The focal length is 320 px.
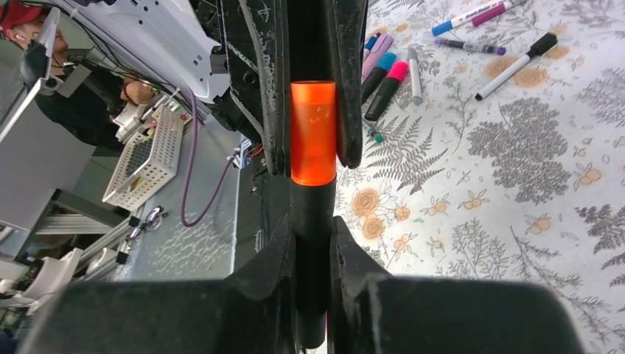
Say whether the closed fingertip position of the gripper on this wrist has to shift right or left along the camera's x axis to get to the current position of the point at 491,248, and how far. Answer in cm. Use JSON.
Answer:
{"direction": "right", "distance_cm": 16.5}

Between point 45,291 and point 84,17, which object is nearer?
point 84,17

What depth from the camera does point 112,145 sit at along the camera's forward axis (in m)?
1.50

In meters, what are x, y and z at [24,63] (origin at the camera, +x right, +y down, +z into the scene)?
(-0.616, -0.247, 0.669)

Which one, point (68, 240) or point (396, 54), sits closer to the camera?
point (396, 54)

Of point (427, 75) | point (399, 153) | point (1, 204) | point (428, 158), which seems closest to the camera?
point (428, 158)

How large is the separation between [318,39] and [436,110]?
352 mm

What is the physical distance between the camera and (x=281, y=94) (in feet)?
0.33

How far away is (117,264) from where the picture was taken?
2.517 feet

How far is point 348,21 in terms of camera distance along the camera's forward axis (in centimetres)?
10.8

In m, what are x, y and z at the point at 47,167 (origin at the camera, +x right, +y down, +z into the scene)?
(-1.711, -0.082, 2.011)

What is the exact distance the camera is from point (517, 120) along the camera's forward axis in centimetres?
34.5

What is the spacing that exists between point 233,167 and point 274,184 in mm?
165

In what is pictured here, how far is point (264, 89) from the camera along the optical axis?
10.4 cm

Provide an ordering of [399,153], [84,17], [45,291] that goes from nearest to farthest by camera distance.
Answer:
[399,153] → [84,17] → [45,291]

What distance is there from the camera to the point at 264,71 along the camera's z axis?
0.10m

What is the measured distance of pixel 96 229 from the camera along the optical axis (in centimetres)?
226.4

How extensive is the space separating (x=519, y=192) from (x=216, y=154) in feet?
2.10

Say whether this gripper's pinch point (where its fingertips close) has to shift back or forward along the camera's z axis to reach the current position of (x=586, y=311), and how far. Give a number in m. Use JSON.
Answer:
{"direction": "forward", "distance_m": 0.084}

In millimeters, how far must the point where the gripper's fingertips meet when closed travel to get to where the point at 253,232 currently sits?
386

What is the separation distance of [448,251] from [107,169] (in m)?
2.74

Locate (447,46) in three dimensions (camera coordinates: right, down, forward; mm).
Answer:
(196, -201, 473)

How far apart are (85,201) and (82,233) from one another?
255 mm

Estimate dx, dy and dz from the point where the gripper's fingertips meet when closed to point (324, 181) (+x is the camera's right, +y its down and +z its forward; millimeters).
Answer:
(4, -18, -41)

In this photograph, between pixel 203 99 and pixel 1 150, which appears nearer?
pixel 203 99

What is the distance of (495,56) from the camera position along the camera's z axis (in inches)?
16.10

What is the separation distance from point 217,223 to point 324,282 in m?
0.52
